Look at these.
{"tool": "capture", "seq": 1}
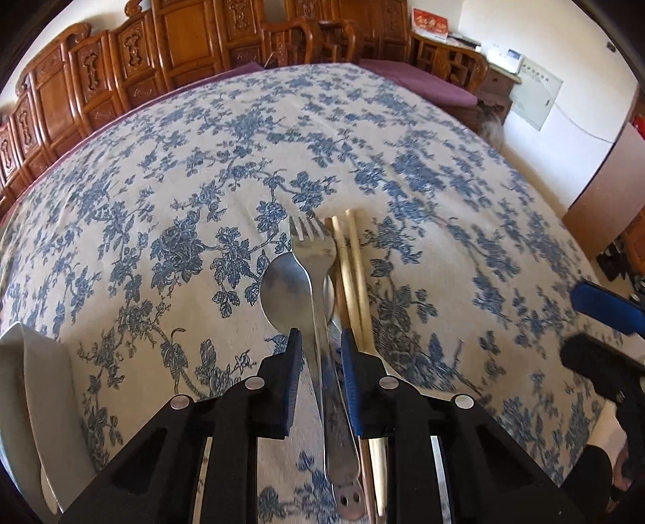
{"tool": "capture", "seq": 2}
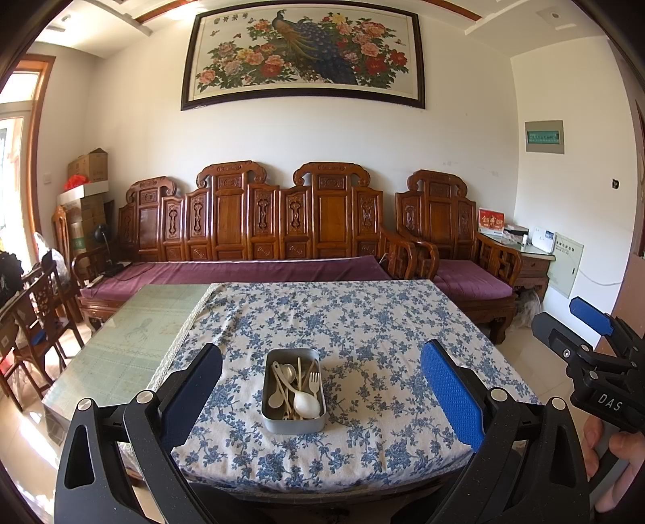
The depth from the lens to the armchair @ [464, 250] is 169.9 centimetres.
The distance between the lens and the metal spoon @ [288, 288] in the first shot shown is 13.5 centimetres.
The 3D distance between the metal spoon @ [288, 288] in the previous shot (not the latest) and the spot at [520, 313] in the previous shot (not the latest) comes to 17.8 centimetres.
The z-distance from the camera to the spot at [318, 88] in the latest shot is 136.2 centimetres.
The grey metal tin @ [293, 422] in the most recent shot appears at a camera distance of 38.9 centimetres.
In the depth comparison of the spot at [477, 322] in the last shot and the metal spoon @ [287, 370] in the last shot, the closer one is the metal spoon @ [287, 370] in the last shot.
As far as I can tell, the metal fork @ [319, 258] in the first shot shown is 14.4 centimetres from the camera.
